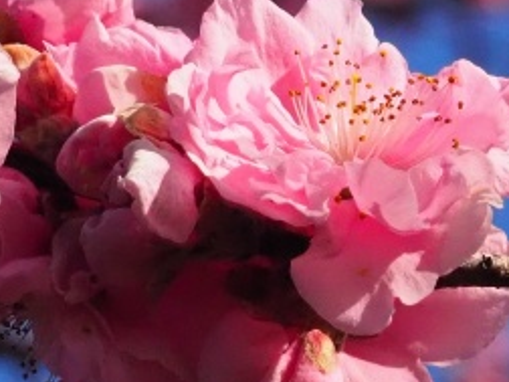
1. Give me the depth of the flower center @ (350, 106).
11.4 in
2. Depth to the blossom bundle @ (158, 209), please.
10.1 in
3. How far off is the pink flower @ (350, 148) from whoever took this picture?
11.4 in
4. From the camera, how far is point (93, 346)?
10.6 in
5. Give me the depth of point (239, 124).
10.6 in
6. What's the depth of point (362, 182) in this frame?
10.3 in
7. Distance of point (348, 180) from the lens?
10.4 in
